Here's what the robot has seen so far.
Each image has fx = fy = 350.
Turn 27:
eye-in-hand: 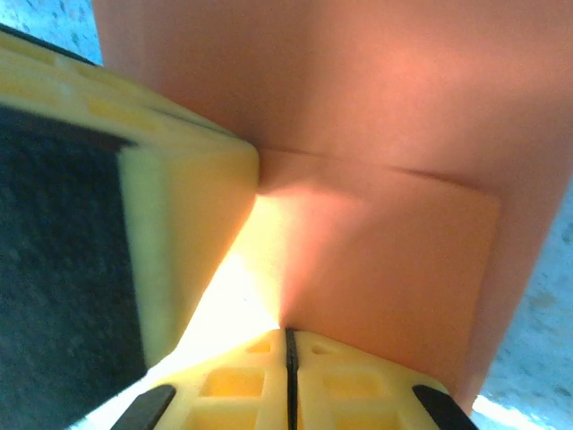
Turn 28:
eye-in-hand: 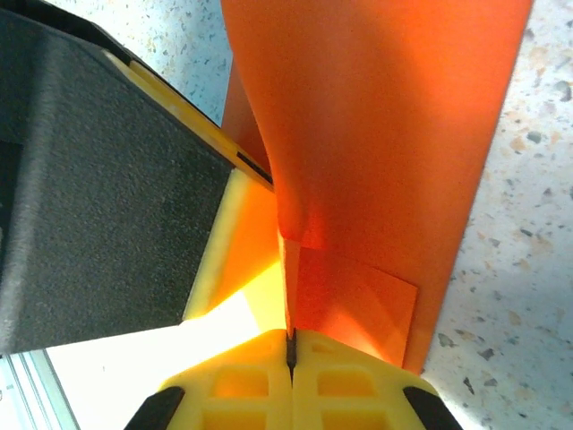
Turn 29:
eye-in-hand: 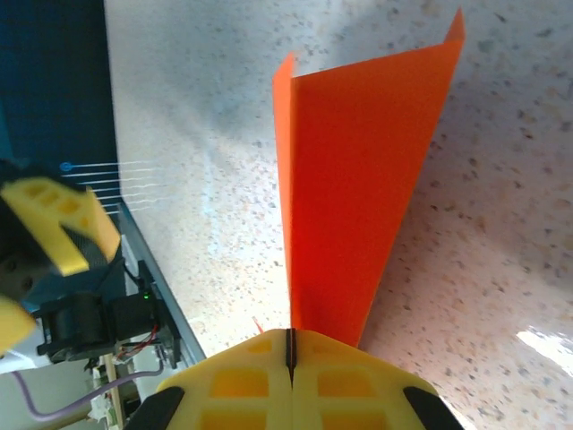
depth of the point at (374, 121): 10.3 centimetres
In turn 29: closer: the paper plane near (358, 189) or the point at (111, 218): The paper plane near (358, 189)
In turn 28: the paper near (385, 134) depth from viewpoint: 9.6 centimetres
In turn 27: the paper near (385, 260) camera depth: 6.8 centimetres
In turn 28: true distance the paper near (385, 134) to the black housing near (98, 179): 7.1 centimetres
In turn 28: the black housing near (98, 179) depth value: 6.0 centimetres
